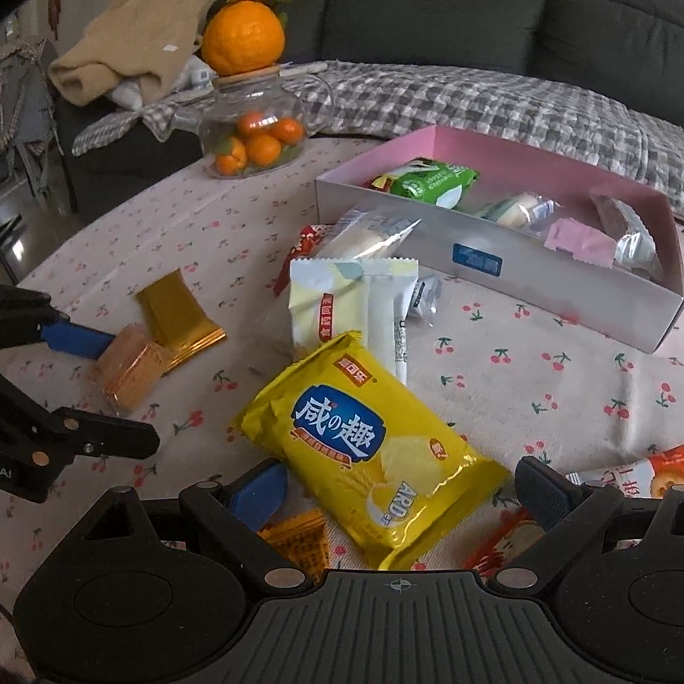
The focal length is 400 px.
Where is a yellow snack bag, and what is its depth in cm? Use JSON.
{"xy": [399, 480], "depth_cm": 13.0}
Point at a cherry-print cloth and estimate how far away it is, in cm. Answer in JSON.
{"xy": [520, 379], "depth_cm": 19.2}
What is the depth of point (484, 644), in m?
0.04
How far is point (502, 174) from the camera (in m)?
0.36
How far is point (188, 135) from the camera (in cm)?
53.7
